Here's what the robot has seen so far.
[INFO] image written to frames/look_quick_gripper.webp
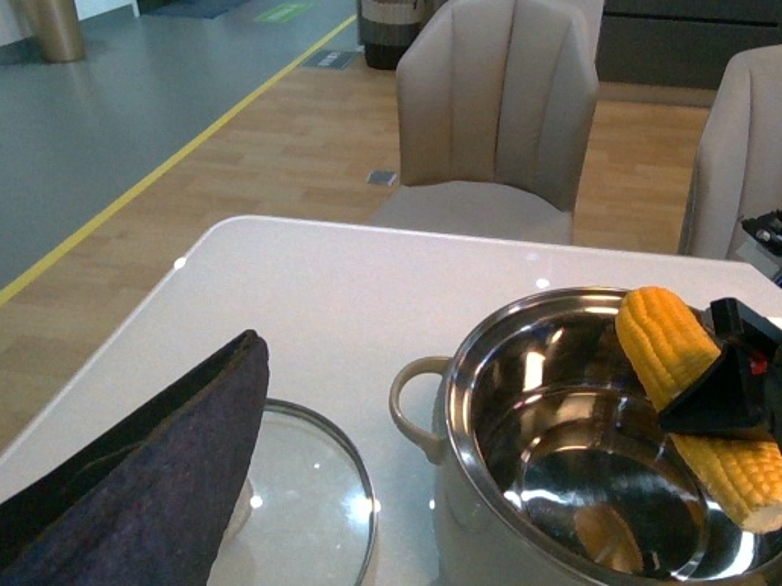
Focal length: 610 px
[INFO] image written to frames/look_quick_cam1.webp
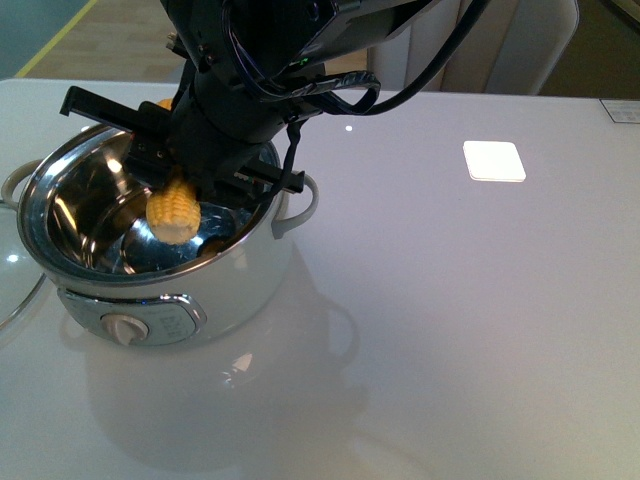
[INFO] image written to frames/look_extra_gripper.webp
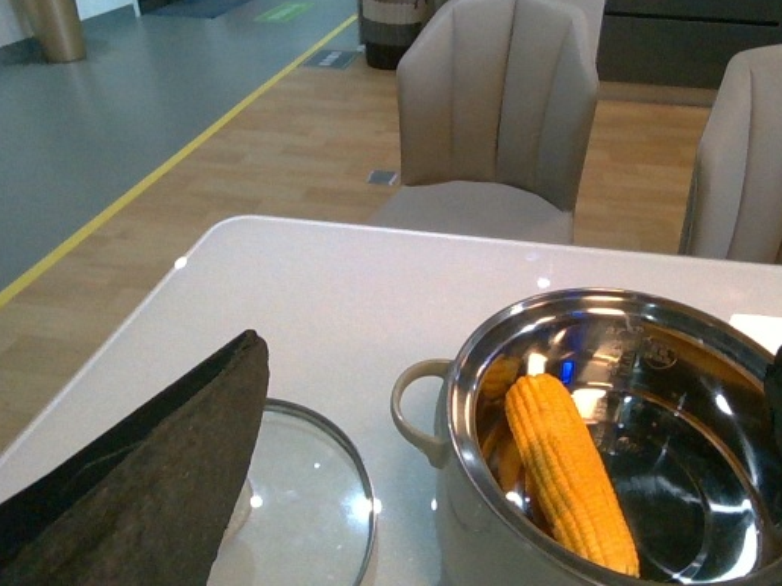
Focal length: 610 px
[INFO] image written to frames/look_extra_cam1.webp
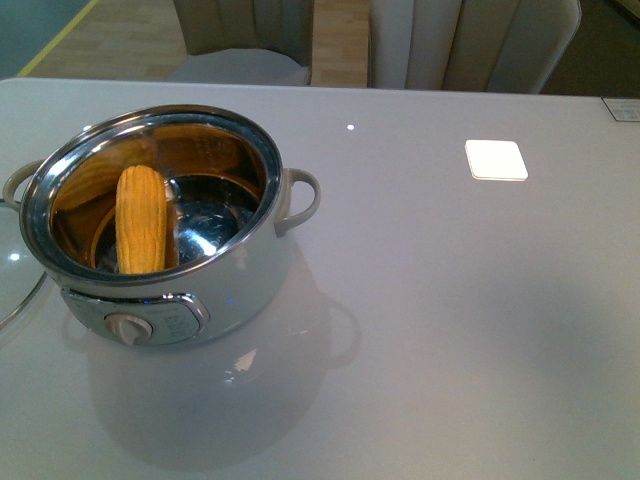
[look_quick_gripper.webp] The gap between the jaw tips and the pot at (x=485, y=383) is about 32.7 centimeters.
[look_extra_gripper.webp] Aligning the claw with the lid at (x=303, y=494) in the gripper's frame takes 13.1 centimeters left and 34.8 centimeters down.
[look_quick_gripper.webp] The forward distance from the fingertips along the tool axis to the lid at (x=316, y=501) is 22.5 centimeters.
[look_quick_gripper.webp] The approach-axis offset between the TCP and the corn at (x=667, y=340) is 17.5 centimeters.
